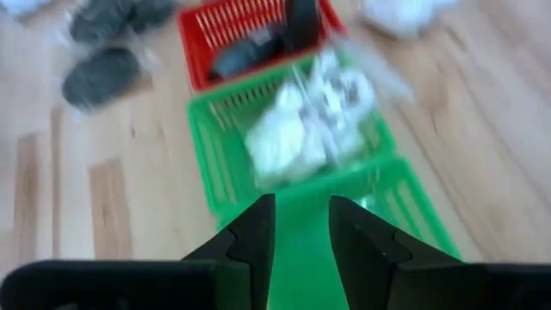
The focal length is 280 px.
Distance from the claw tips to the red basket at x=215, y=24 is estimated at twenty-eight centimetres.
